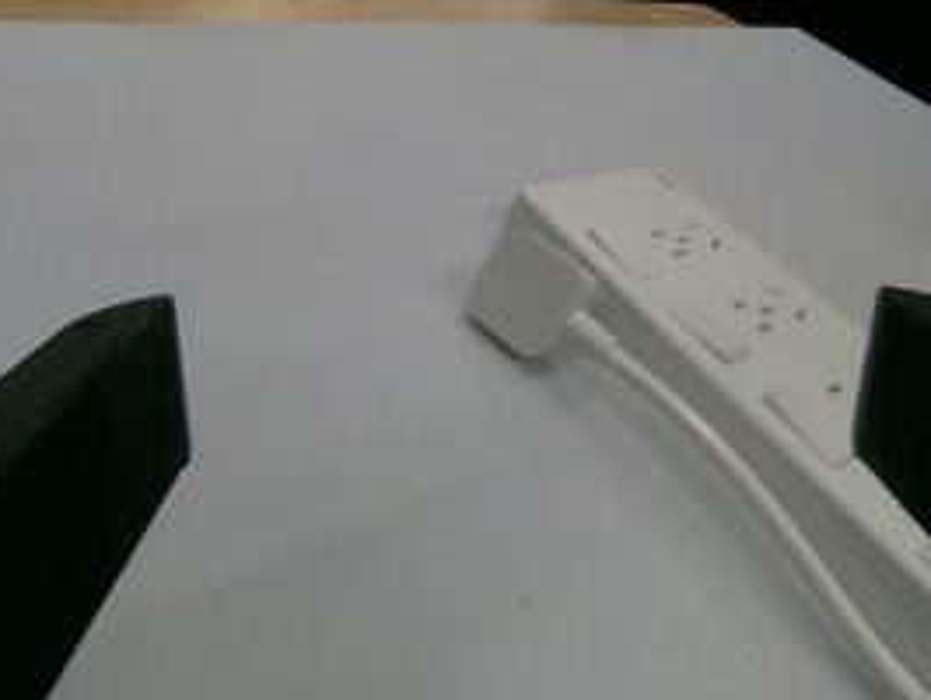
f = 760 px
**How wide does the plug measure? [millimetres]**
35 millimetres

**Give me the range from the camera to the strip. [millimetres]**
265 millimetres

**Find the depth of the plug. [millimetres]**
253 millimetres

